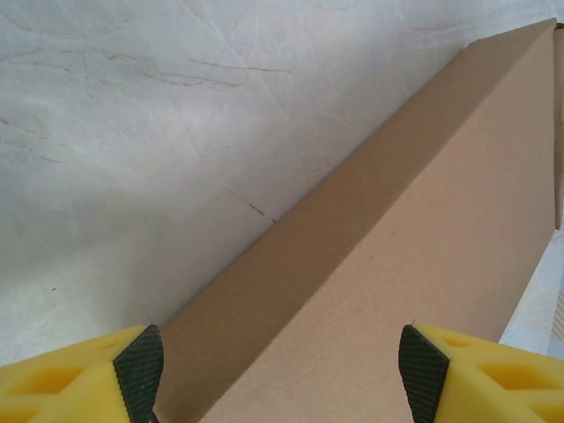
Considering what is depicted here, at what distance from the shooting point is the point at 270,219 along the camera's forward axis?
0.511ft

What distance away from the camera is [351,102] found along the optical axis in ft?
0.577

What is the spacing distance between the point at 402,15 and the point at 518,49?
69 mm

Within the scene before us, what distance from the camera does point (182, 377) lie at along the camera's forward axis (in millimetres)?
98

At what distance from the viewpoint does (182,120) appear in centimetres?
12.3

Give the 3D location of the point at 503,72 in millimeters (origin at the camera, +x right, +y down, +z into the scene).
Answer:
(118, -73, 179)

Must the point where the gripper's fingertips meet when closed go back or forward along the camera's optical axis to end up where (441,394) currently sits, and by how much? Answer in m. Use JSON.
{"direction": "back", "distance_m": 0.022}

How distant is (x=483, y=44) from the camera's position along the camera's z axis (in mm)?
223

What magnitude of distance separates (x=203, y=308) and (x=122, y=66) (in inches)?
3.34

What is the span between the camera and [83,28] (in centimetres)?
10.0

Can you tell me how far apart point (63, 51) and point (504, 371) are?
0.135 metres

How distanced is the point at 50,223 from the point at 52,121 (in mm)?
30

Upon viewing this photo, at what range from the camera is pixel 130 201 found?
117 millimetres

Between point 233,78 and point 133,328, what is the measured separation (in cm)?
9.5

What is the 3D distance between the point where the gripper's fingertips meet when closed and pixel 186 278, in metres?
0.056

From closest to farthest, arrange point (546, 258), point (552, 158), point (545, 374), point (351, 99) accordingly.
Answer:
point (545, 374), point (351, 99), point (552, 158), point (546, 258)

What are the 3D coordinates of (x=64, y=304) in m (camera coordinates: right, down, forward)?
(-0.068, 0.029, 0.109)

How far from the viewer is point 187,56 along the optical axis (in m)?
0.120

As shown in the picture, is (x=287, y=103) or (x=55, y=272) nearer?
(x=55, y=272)

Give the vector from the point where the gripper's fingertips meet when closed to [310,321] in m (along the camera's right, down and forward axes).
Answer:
(0.010, -0.001, 0.016)

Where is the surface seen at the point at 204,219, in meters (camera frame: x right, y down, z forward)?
(-0.028, 0.003, 0.135)

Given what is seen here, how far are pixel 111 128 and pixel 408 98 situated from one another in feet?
0.552

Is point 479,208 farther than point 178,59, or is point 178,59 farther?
point 479,208

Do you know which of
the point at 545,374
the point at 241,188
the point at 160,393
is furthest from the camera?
the point at 241,188

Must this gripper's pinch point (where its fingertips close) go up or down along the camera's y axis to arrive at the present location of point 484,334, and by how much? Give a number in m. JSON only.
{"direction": "down", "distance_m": 0.041}

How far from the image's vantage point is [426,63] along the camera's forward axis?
0.213m

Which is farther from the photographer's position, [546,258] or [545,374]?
[546,258]
